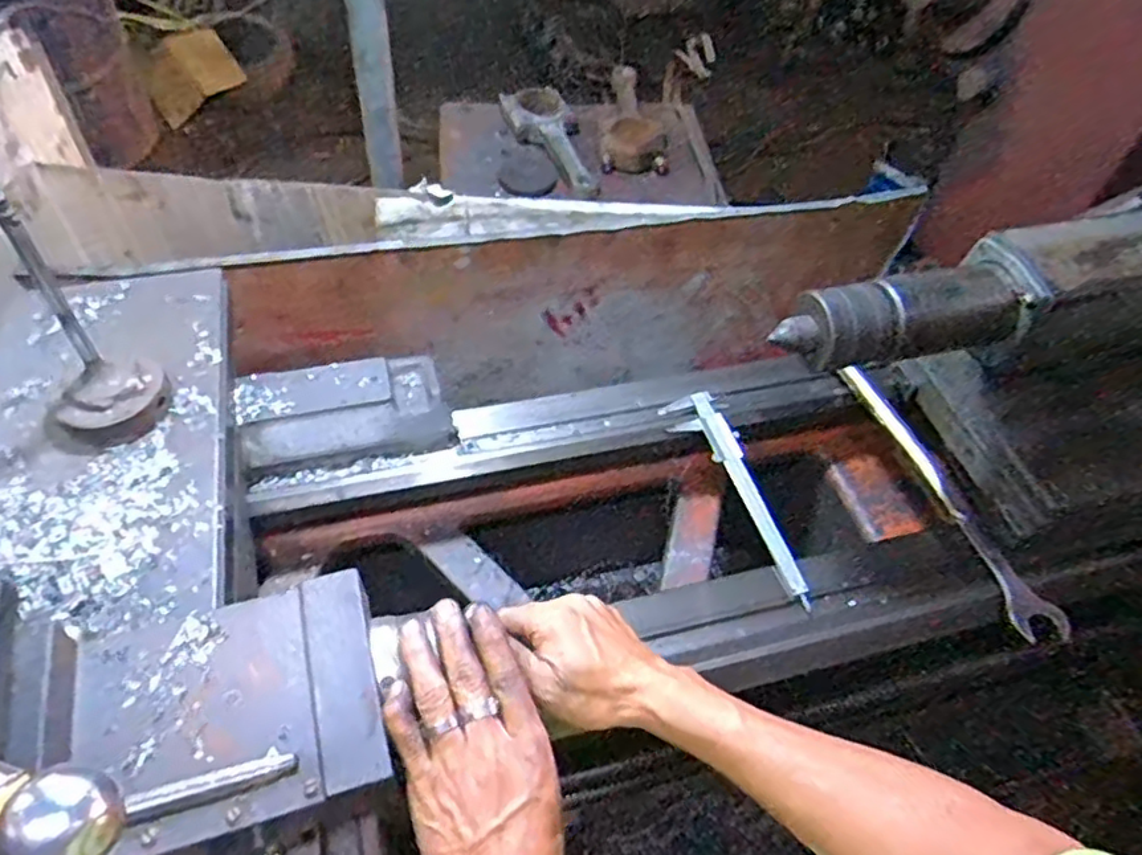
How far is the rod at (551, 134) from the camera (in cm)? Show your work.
Opposite edges: (527, 88), (581, 197)
Actual size ~ 22.4 cm
Size in the image = sqrt((581 - 527)**2 + (197 - 88)**2) = 122 px
Focal length ~ 750 px
Distance from the camera = focal length * actual size / size in the image = 750 * 22.4 / 122 = 137.7 cm
